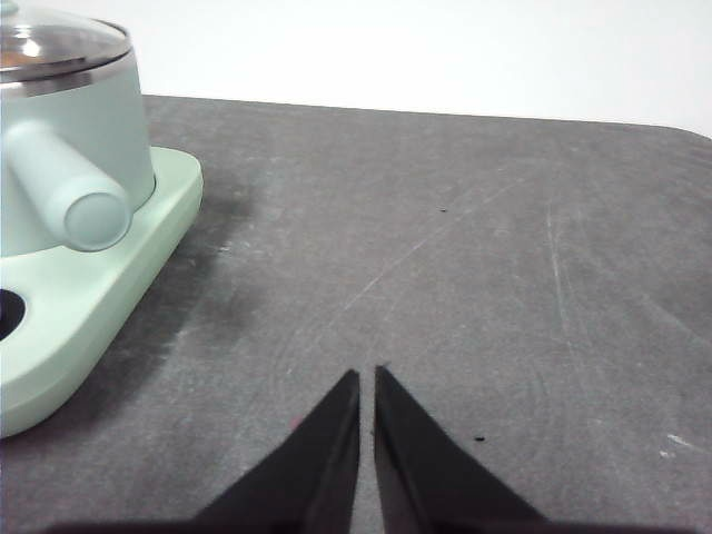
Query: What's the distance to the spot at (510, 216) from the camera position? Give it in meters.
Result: About 0.450 meters from the camera.
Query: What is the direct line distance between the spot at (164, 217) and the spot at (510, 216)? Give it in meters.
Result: Just about 0.291 meters.
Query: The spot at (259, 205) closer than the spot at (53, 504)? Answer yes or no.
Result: no
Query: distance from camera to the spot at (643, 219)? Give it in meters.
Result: 0.462 meters from the camera.
